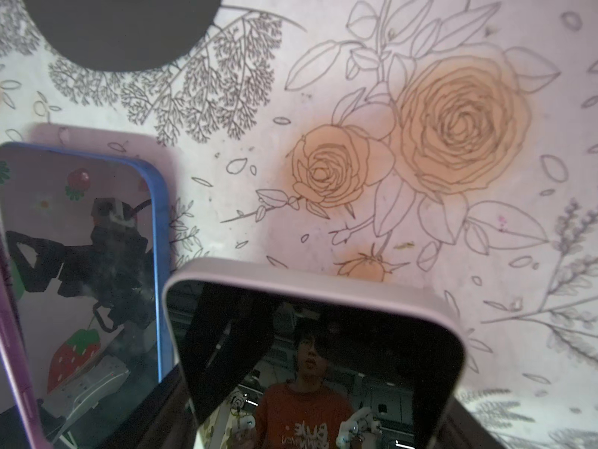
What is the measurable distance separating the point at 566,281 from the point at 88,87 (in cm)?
18.0

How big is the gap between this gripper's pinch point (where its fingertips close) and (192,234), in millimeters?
62

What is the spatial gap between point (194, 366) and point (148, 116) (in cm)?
8.2

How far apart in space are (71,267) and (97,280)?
1.3cm

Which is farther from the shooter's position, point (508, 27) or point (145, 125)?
point (145, 125)

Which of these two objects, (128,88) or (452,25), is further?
(128,88)

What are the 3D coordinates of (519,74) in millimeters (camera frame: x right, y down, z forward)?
(64, -41, 72)

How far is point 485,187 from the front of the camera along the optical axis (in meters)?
0.080

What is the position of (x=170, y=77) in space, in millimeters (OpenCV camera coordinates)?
(-46, -49, 89)

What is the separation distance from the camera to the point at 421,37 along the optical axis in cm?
7.4

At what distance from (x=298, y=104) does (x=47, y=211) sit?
106 mm

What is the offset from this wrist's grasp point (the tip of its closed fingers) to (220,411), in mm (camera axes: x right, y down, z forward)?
(-23, 5, -17)

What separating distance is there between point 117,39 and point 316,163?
0.266 ft

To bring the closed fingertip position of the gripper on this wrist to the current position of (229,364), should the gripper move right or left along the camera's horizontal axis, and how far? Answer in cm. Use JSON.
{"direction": "left", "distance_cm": 1.9}

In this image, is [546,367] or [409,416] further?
[546,367]

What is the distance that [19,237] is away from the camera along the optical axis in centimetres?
10.6

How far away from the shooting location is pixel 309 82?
3.21 inches

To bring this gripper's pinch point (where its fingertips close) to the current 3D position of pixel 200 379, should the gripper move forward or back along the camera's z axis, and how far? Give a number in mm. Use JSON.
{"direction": "back", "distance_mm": 26}

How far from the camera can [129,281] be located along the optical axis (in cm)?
10.0

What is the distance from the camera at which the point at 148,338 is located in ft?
0.349

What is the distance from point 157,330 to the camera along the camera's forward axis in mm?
103

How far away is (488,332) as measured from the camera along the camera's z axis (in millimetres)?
90

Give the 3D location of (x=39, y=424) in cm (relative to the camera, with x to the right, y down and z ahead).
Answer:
(-13.7, 9.8, 13.5)

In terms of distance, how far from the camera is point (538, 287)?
8.4cm

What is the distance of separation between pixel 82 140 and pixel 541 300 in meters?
0.178
